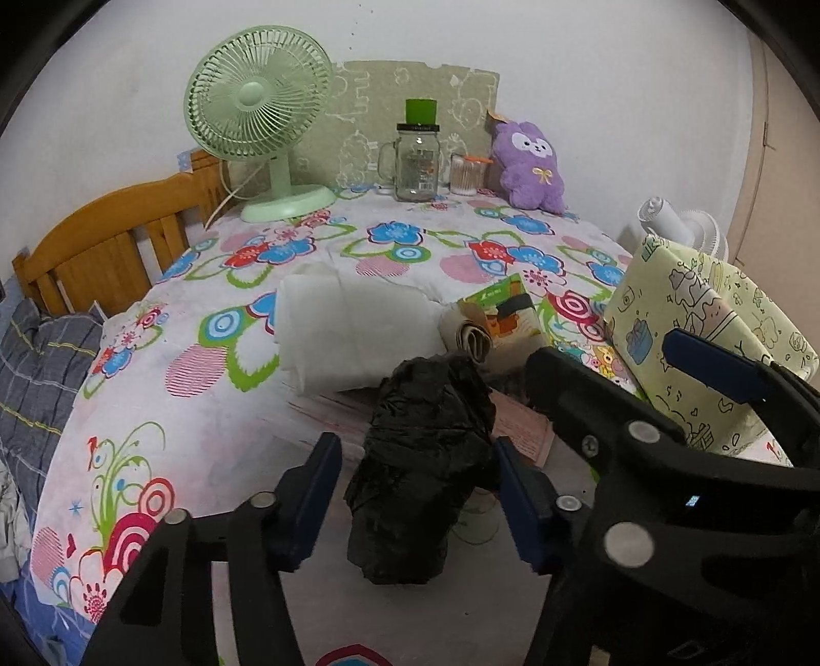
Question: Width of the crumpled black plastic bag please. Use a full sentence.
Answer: The span of the crumpled black plastic bag from edge to edge is 4.3 cm.

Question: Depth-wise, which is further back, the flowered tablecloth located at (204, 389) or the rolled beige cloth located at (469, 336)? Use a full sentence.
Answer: As for the flowered tablecloth and the rolled beige cloth located at (469, 336), the farther away is the flowered tablecloth.

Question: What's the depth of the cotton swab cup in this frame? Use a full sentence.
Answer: The distance between the lens and the cotton swab cup is 51.9 cm.

